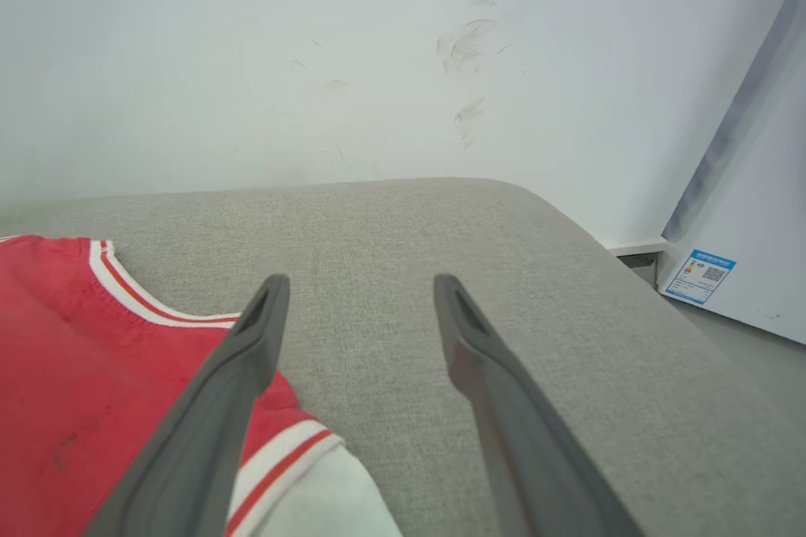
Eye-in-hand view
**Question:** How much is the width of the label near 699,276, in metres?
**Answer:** 0.076

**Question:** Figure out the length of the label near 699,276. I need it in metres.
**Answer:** 0.108

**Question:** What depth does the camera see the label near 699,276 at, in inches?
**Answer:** 26.9

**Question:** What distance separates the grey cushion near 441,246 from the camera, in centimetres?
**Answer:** 29.5

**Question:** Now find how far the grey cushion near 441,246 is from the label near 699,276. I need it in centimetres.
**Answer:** 71.4

